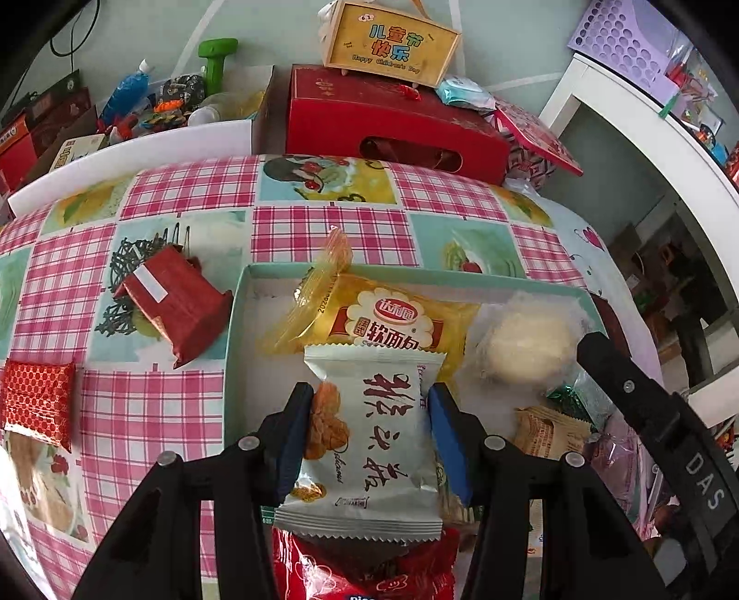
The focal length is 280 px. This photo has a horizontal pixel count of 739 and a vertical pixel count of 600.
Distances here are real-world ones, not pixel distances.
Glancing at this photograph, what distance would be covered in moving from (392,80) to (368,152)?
0.214 m

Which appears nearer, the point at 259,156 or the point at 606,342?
the point at 606,342

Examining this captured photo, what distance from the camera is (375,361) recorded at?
0.123 metres

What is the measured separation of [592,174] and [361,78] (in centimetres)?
87.1

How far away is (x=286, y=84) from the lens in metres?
0.371

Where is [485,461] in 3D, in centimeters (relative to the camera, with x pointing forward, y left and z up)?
(6.9, -3.4, -4.1)

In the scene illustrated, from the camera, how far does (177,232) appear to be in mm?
168

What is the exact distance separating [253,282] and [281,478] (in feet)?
0.373

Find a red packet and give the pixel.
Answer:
(360, 573)

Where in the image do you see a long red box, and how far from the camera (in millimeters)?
(393,120), 288 millimeters

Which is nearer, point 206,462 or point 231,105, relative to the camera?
point 206,462

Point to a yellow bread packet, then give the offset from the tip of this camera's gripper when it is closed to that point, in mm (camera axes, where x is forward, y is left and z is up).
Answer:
(393, 318), offset (-6, -11, 34)

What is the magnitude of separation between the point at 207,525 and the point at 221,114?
16.13 inches

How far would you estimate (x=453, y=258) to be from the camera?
0.221m

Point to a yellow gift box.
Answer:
(393, 41)

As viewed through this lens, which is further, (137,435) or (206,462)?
(137,435)

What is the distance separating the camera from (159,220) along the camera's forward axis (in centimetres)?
16.6

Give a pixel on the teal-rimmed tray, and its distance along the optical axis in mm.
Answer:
(415, 273), 170 mm

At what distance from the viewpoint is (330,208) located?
0.209 m

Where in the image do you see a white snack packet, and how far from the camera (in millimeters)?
[369, 438], 101 millimeters

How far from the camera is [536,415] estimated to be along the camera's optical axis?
5.44 inches

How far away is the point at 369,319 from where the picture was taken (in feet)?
0.403

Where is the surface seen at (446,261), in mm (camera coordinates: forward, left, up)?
(218, -62, 45)
